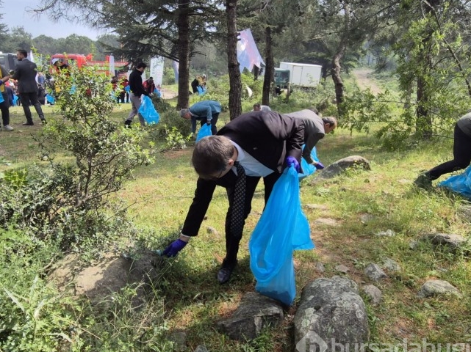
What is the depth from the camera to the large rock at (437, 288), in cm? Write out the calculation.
Edge pixels: (419, 293), (461, 293)
Actual size parallel to the image plane: about 28.5 cm
Apparent size = 461 - 419 = 42 px
Focal length: about 340 px
Depth = focal length * actual size / apparent size = 340 * 28.5 / 42 = 230.7 cm
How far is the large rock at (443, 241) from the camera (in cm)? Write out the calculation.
Edge pixels: (426, 237), (465, 241)
Actual size parallel to the image plane: about 32.5 cm
Apparent size = sqrt((465 - 426)^2 + (241 - 237)^2) = 39 px
Depth = focal length * actual size / apparent size = 340 * 32.5 / 39 = 283.3 cm
